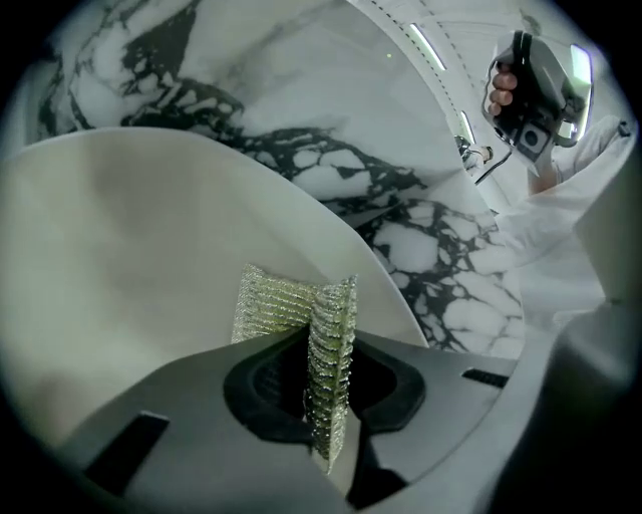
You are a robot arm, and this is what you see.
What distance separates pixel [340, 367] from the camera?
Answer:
Maybe 0.075 meters.
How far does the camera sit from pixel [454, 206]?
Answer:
About 0.094 meters.
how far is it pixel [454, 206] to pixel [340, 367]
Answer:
Just about 0.142 meters.
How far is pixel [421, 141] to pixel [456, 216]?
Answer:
~0.062 meters
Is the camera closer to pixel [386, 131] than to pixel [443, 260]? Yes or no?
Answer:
Yes
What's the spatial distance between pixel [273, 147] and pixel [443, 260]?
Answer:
About 0.147 meters, straight-line.
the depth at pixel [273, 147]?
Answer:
It's 0.088 meters away.
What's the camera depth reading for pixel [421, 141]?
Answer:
Approximately 0.077 meters.
